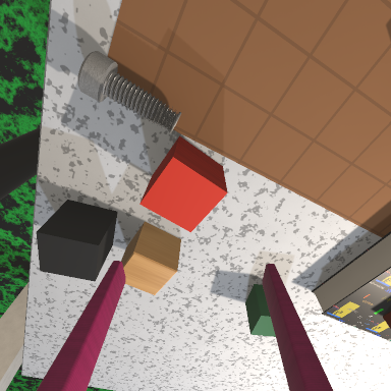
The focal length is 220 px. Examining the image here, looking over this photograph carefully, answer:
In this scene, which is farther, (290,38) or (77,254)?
(77,254)

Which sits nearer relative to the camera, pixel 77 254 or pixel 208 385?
pixel 77 254

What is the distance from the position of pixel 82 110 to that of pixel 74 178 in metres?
0.06

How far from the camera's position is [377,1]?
0.392 feet

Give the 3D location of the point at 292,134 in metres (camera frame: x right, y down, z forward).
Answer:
(0.071, -0.044, 0.160)

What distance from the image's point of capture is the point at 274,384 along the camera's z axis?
0.39m

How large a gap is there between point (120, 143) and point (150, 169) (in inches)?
1.12

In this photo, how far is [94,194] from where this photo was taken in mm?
193

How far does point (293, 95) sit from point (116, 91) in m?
0.11

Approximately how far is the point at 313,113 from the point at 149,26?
118 millimetres

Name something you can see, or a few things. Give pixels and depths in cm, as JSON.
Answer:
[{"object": "block", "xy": [185, 185], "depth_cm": 13.9}, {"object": "bolt", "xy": [121, 91], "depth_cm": 13.2}, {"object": "cube", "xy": [76, 240], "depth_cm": 16.4}]

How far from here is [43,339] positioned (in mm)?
325

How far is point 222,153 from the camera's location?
0.17m

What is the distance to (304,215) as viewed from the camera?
198mm

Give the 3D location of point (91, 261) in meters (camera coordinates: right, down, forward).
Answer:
(-0.080, 0.051, 0.175)

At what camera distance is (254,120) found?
156 millimetres

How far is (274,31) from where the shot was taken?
0.422 ft
